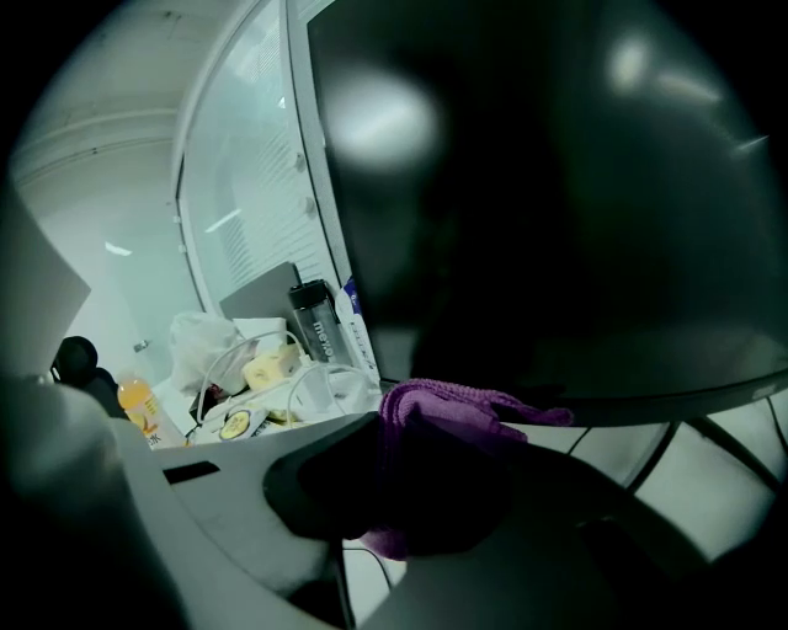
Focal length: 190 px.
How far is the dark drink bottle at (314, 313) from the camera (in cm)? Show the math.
Actual span ≈ 15.0 cm
Edge pixels: (305, 283), (331, 362)
Apparent span = sqrt((331 - 305)^2 + (362 - 283)^2) = 83 px
Distance = focal length * actual span / apparent span = 190 * 15.0 / 83 = 34.3 cm
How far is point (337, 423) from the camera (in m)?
0.088
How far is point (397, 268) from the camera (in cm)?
9.1
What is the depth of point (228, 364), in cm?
35.2
